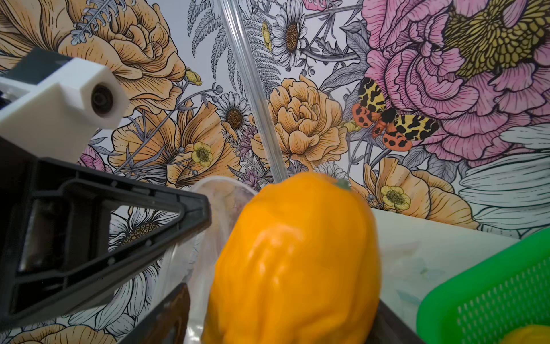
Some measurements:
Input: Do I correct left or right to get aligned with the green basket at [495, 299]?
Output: right
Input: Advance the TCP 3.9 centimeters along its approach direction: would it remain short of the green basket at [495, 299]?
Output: yep
